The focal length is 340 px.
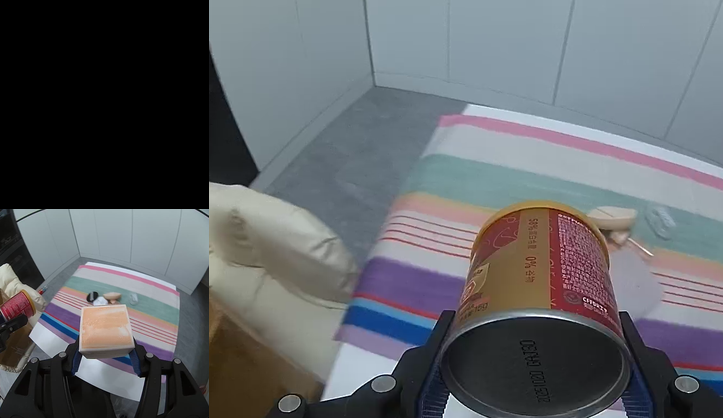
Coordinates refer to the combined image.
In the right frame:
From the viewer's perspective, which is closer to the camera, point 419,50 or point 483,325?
point 483,325

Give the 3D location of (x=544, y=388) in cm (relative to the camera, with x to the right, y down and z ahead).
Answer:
(2.3, 5.6, 9.1)

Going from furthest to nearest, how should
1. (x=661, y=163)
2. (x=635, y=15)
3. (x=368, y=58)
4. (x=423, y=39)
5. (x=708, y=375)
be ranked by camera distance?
(x=368, y=58), (x=423, y=39), (x=635, y=15), (x=661, y=163), (x=708, y=375)

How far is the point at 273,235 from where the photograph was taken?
353mm

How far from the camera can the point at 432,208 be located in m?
0.438

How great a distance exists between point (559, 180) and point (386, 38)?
125.1cm

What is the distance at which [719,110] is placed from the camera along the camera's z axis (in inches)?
36.32

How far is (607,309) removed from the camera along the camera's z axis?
0.081 metres

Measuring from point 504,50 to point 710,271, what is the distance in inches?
43.10

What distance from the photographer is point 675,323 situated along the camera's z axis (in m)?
0.314

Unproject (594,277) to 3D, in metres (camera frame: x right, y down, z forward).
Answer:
(0.037, 0.020, 0.090)

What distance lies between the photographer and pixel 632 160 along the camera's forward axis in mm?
499

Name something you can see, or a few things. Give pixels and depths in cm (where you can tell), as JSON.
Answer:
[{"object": "striped table", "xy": [535, 172], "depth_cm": 47.9}, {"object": "translucent sheet", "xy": [636, 287], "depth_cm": 32.4}, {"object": "cream padded jacket", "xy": [214, 215]}]

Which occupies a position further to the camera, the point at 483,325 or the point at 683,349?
the point at 683,349

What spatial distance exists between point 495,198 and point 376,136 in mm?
979

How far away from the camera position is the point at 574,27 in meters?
0.994

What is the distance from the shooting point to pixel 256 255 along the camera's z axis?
400 mm

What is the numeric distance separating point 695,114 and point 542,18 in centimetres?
66.5
